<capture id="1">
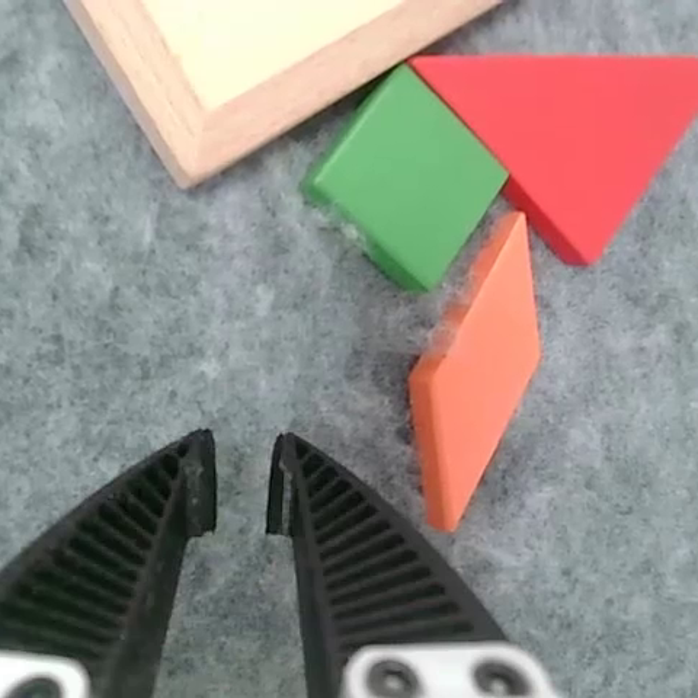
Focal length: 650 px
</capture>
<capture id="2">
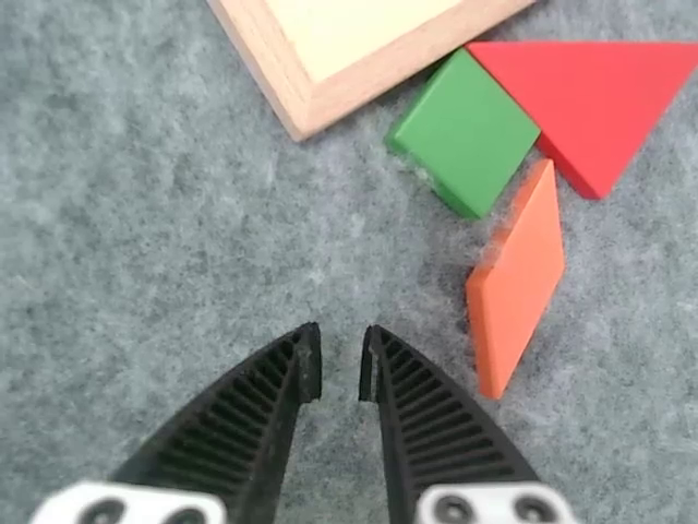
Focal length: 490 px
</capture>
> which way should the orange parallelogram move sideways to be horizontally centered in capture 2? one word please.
left
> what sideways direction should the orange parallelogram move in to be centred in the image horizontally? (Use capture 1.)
left
